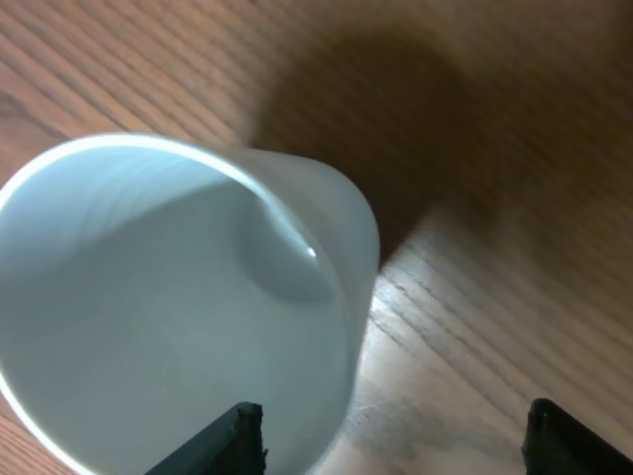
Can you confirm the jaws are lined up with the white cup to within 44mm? no
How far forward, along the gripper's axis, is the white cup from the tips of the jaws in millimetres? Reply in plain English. Estimated 55mm.
